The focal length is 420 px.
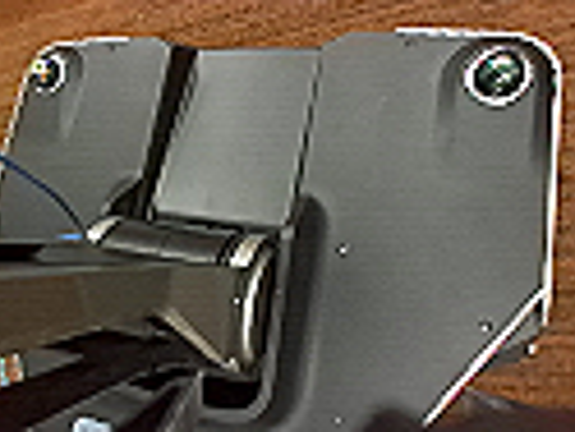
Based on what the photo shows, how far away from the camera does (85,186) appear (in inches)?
20.00

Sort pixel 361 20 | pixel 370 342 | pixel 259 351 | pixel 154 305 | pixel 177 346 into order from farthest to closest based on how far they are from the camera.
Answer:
1. pixel 361 20
2. pixel 370 342
3. pixel 259 351
4. pixel 177 346
5. pixel 154 305

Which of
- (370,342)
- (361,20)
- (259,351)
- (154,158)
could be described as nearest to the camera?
(259,351)

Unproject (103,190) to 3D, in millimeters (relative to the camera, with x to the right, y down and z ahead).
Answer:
(-225, -31, 500)

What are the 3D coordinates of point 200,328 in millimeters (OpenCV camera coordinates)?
(-62, 80, 292)

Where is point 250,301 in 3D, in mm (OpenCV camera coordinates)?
(-29, 68, 331)

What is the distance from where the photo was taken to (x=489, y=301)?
1.258ft

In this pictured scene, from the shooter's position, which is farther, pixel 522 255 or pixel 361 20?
pixel 361 20

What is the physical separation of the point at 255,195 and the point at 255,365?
0.190 m

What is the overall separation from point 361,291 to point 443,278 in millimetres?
77

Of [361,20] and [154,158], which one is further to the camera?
[361,20]

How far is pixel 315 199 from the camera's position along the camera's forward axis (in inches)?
16.87

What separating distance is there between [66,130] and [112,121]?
0.227 ft

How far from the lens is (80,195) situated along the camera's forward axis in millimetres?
507

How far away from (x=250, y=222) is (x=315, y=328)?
0.439 ft

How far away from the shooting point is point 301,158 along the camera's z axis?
0.455m

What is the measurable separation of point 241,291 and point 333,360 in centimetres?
12.9

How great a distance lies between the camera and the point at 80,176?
0.512 metres

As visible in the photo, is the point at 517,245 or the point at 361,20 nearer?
the point at 517,245

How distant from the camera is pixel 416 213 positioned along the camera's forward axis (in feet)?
1.337

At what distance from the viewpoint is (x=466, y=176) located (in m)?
0.403

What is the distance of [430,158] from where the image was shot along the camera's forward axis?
413 millimetres
